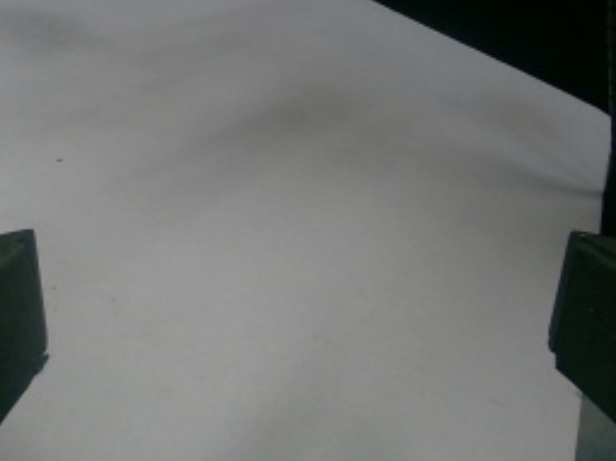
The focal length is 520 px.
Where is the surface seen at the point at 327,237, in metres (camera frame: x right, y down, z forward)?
(0.008, 0.003, 0.249)

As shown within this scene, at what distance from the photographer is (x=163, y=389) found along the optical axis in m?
0.163

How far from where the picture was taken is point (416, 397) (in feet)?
0.654

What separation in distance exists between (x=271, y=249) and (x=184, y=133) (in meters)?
0.087

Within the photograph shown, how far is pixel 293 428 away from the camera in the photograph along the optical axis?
170mm

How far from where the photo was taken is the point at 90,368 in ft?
0.518

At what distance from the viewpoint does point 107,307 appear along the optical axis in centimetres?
17.6

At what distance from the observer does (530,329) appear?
254 mm

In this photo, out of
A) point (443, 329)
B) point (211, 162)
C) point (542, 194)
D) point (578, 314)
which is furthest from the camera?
point (542, 194)

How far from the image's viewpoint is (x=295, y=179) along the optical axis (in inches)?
10.86

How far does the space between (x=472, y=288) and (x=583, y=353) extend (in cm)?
17.5

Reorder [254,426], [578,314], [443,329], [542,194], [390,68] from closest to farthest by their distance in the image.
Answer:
1. [578,314]
2. [254,426]
3. [443,329]
4. [542,194]
5. [390,68]

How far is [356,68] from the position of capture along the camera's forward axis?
0.422 meters

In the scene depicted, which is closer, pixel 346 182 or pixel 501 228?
pixel 346 182

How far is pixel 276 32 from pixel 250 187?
0.719 ft

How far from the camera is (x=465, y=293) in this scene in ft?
0.841

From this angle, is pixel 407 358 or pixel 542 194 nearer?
pixel 407 358

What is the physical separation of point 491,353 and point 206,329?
4.85 inches

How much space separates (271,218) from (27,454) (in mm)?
142

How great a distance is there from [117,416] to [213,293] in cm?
6.1

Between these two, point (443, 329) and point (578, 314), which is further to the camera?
point (443, 329)

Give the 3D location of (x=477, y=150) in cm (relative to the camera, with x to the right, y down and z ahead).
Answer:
(11.8, -5.7, 38.3)

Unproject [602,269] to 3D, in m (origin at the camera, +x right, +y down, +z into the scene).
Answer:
(0.044, 0.006, 0.084)
